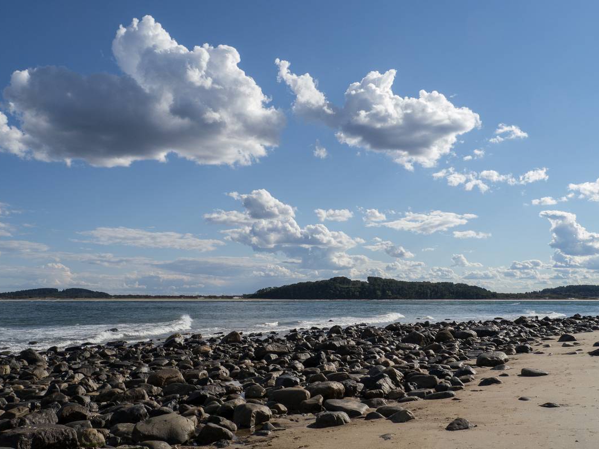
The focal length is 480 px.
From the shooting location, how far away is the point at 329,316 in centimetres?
5600

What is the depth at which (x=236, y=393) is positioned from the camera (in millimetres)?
11079

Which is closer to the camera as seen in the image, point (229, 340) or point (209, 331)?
point (229, 340)

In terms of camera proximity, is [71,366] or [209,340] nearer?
[71,366]

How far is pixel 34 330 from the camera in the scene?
3354 cm

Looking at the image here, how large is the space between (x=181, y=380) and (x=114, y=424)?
439 centimetres

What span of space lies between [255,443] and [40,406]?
18.4ft

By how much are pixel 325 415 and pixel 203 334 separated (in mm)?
22092

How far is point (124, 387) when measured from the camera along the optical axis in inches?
464

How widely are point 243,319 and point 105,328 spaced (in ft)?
45.5

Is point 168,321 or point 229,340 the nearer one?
point 229,340

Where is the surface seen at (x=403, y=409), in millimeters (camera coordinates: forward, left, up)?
(8275, -1805, -3204)

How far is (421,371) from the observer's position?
12.6m

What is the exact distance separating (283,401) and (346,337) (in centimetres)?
1614

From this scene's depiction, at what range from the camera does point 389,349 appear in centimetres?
1852

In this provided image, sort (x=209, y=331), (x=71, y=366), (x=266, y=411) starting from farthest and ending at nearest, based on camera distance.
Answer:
(x=209, y=331)
(x=71, y=366)
(x=266, y=411)

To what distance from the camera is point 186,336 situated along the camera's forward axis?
91.8 feet

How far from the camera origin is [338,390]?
10.1 m

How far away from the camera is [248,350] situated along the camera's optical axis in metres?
19.5

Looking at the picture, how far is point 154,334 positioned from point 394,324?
1604 cm

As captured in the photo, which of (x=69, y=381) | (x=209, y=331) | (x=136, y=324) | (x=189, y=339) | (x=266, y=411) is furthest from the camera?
(x=136, y=324)

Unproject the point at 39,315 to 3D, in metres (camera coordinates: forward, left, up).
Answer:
(55.11, 30.03, -10.50)

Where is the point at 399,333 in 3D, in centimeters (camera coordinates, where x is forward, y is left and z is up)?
(2754, -575, -630)
